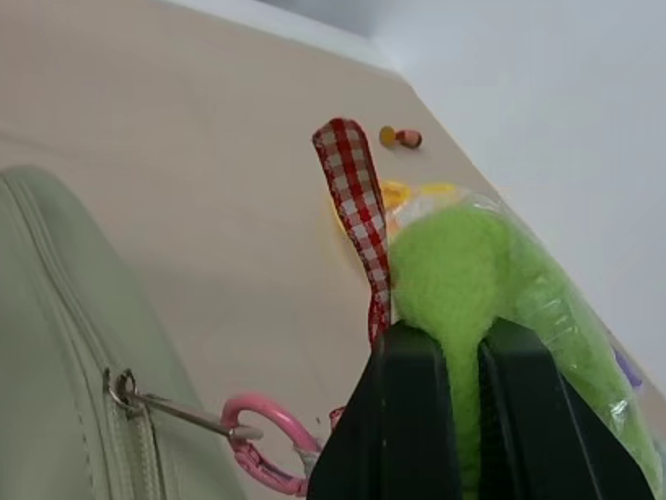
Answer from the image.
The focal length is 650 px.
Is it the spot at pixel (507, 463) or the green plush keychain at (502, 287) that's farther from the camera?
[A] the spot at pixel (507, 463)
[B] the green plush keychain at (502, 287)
[B] the green plush keychain at (502, 287)

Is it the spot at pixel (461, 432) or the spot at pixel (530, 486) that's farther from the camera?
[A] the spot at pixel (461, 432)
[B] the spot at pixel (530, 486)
[A] the spot at pixel (461, 432)

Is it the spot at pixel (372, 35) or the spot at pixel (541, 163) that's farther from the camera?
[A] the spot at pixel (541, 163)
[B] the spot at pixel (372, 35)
[B] the spot at pixel (372, 35)

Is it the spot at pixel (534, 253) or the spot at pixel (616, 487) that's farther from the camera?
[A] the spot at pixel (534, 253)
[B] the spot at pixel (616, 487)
[A] the spot at pixel (534, 253)

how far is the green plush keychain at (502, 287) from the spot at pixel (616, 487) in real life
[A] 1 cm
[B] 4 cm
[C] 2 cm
[B] 4 cm

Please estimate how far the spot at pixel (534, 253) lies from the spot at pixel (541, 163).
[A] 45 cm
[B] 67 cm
[B] 67 cm

